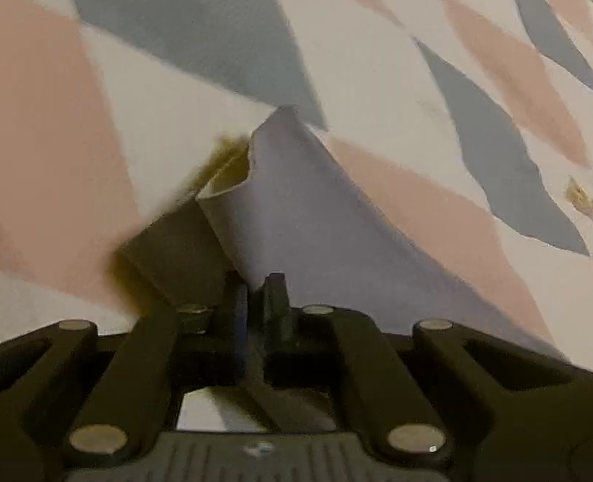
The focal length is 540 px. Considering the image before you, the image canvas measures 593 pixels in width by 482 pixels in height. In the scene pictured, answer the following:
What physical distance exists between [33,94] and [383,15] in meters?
0.258

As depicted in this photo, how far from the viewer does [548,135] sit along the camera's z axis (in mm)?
451

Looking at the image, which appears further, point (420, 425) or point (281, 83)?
point (281, 83)

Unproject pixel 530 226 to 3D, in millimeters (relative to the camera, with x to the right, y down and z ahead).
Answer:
(171, -6, 371)

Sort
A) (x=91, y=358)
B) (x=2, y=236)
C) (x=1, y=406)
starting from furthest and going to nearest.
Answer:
(x=2, y=236), (x=91, y=358), (x=1, y=406)

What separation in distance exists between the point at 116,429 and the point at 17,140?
145 mm

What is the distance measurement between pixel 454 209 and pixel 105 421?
11.09 inches

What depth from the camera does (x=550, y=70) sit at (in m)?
0.497

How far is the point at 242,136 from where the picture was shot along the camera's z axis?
237mm

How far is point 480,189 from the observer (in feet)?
1.128

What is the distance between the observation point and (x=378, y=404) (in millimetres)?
73

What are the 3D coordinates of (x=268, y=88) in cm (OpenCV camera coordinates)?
(-1.3, -7.5, 25.9)

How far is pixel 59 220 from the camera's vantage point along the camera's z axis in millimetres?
173

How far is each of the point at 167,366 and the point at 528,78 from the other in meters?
0.481

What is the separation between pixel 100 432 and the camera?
0.064 m

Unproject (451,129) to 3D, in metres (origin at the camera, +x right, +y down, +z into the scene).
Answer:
(0.105, -0.072, 0.349)

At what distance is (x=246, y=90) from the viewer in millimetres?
250

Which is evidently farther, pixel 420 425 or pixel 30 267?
pixel 30 267

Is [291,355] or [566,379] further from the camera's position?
[291,355]

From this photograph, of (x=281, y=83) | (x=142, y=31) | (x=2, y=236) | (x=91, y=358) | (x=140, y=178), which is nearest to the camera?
(x=91, y=358)

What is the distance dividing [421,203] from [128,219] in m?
0.173

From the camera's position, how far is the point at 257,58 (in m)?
0.262

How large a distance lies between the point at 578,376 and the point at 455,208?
254 millimetres
